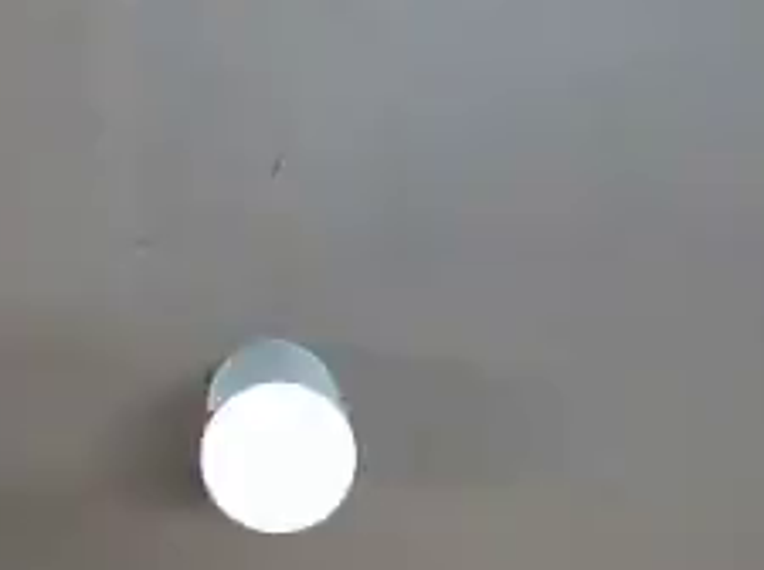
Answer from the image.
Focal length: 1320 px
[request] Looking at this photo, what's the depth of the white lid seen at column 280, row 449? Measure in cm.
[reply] Depth: 46.6 cm.
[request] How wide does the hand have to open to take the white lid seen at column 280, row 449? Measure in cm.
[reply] 5.4 cm
